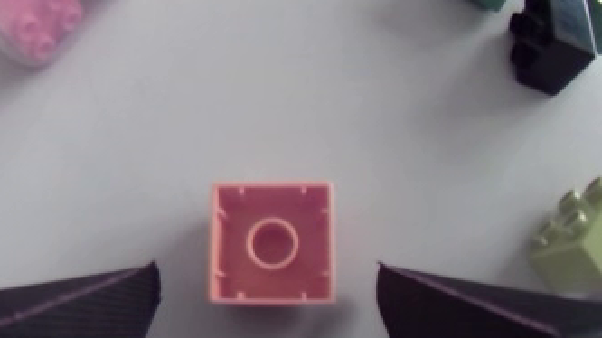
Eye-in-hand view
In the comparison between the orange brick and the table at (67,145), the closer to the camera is the orange brick.
